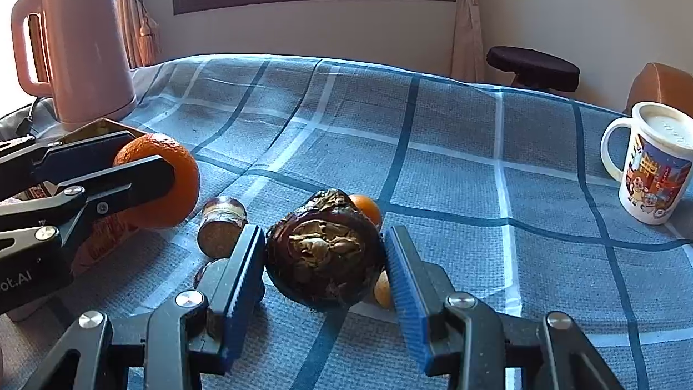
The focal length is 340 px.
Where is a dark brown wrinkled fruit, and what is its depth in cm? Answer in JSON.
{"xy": [325, 258], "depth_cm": 10.6}
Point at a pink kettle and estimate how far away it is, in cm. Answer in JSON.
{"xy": [88, 72], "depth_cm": 40.0}
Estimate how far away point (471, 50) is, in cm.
214.0
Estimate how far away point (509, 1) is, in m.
2.01
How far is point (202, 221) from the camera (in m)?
0.21
